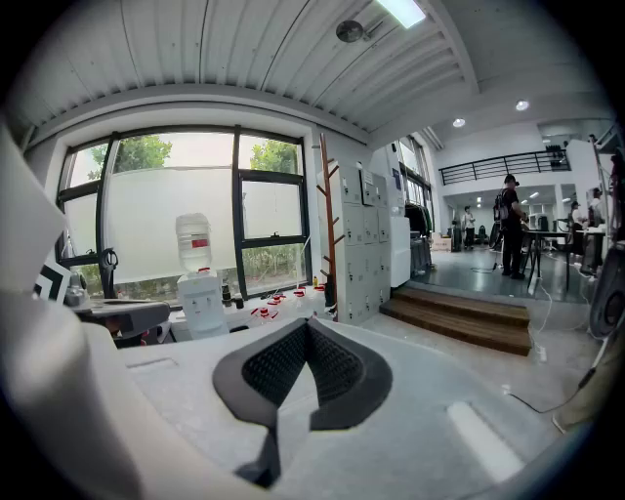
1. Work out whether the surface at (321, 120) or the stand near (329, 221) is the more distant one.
the surface at (321, 120)
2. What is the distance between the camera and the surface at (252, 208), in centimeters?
around 167.3 centimeters
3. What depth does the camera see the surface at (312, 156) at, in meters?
around 1.749 meters
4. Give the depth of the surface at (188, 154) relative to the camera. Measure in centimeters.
around 124.4 centimeters
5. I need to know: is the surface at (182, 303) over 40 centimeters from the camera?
yes
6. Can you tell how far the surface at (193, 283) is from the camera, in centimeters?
around 87.6 centimeters
